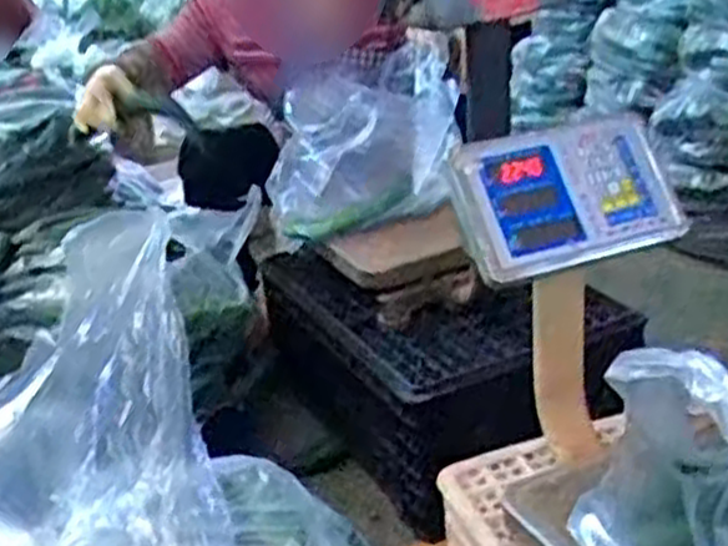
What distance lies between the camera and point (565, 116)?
2546 millimetres

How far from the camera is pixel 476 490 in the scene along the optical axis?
1105 millimetres

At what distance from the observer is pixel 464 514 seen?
1.095 m

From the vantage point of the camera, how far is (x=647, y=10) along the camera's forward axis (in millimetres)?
2257

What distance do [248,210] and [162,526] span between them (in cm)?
93.9

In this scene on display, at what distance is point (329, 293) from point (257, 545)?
0.760 m

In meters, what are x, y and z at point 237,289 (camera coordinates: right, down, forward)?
(-0.184, 0.025, 1.368)

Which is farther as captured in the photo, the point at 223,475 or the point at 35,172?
the point at 35,172

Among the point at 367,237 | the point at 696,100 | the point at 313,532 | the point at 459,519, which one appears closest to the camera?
the point at 313,532

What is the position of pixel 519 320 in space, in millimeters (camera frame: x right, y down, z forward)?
(224, 69, 1366)

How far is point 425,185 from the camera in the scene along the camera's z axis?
58.84 inches

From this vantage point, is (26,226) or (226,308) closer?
(226,308)

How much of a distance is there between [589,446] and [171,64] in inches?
41.91

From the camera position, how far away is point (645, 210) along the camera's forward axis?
100.4 cm

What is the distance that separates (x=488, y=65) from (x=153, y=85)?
0.775 meters

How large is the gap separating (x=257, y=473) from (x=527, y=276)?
331 mm

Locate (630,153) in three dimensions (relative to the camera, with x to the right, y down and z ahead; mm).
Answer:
(290, -130, 1032)

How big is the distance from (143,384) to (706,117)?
1748 millimetres

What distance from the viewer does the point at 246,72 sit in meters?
1.809

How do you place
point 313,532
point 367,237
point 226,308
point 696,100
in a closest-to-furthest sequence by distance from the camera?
point 313,532 < point 226,308 < point 367,237 < point 696,100

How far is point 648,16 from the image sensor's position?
87.65 inches

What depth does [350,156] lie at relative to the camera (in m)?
1.457
